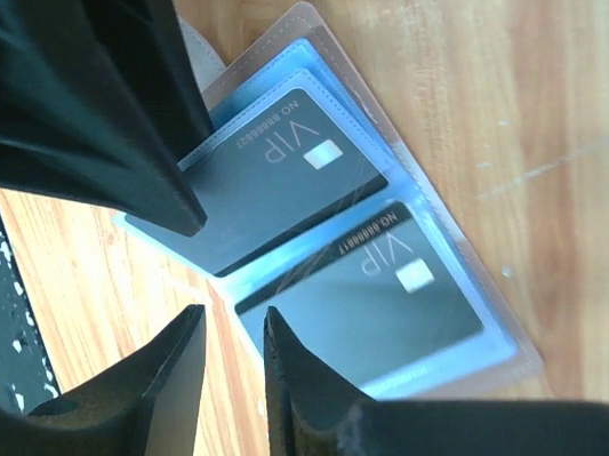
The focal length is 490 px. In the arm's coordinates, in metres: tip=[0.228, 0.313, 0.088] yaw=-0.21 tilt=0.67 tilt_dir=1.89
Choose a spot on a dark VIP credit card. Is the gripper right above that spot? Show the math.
Dark VIP credit card: pixel (374, 306)
Where the gripper would land: (286, 264)
Offset right in the picture ≈ 0.036 m
Offset up in the picture ≈ -0.011 m
Picture right, in the arm's axes = (cos(yaw), sin(yaw)) = (cos(-0.21), sin(-0.21)) = (0.978, -0.208)
Picture up, in the arm's axes = (-sin(yaw), cos(yaw)) = (0.208, 0.978)
Move = offset right × picture right + offset up × picture up = 0.036 × (0.978, -0.208) + (-0.011) × (0.208, 0.978) = (0.033, -0.018) m
New position = tip + move = (0.228, 0.313) + (0.033, -0.018) = (0.261, 0.295) m
Distance to move = √(0.033² + (-0.018)²) = 0.038 m
Lined up (within 0.02 m)? 0.038 ≥ 0.02, so no
